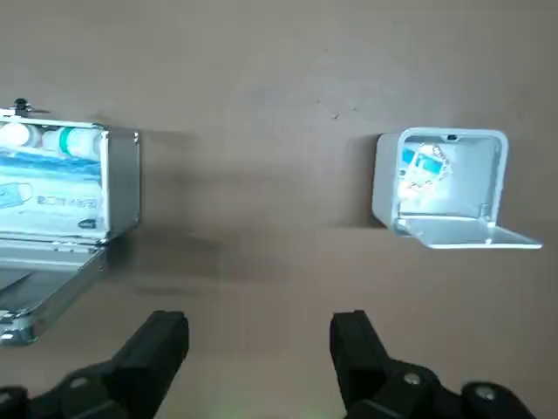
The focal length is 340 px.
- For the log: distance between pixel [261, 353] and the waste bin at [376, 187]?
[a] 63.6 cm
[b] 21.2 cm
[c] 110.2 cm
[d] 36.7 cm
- d
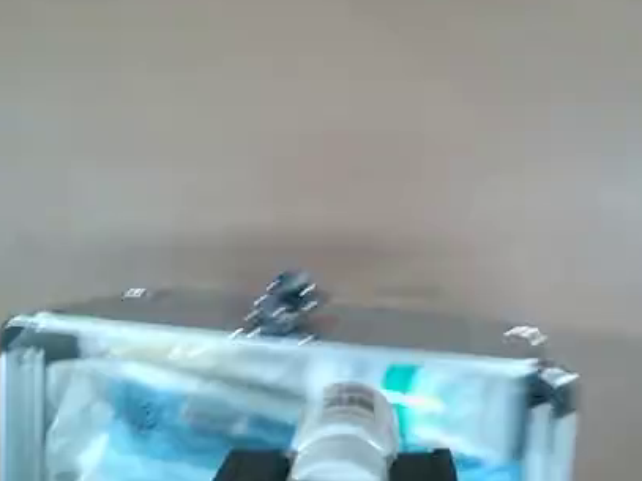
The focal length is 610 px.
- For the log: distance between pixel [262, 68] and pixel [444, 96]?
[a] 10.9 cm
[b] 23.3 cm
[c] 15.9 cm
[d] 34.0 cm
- a
